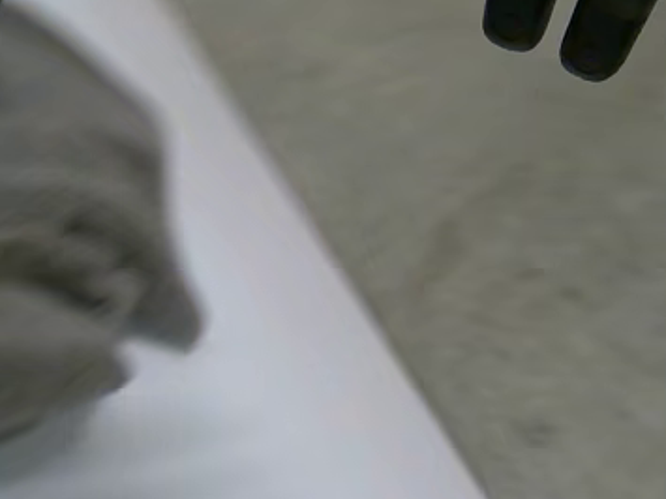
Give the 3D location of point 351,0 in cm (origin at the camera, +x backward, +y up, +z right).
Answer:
(-76.9, 26.0, 1.9)

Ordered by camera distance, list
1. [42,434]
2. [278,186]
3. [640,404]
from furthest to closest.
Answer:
[278,186] → [640,404] → [42,434]

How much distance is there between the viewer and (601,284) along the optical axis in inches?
24.79

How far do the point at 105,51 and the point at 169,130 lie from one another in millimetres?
105

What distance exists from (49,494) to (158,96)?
42.8 cm

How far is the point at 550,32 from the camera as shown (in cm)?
66.4

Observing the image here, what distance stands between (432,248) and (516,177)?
102 mm

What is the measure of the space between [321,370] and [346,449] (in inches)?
2.80

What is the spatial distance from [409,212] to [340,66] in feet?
0.58

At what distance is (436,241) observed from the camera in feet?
2.31

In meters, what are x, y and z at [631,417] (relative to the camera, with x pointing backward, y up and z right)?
(-0.611, -0.136, 0.241)

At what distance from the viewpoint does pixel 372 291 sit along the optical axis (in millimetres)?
732

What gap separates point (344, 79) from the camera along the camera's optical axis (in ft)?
2.51

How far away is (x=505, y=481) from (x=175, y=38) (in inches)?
23.02

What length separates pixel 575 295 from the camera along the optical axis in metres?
0.64

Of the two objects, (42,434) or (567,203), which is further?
(567,203)

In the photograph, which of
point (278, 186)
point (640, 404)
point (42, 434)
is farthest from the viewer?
point (278, 186)

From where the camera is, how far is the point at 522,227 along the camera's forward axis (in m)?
0.67

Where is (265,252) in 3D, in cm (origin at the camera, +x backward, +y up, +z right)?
(-66.8, -0.2, -6.1)

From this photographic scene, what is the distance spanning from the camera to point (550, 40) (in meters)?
0.66

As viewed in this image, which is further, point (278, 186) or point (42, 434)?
point (278, 186)

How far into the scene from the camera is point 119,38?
0.74 meters

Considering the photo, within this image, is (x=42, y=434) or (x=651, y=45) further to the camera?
(x=651, y=45)
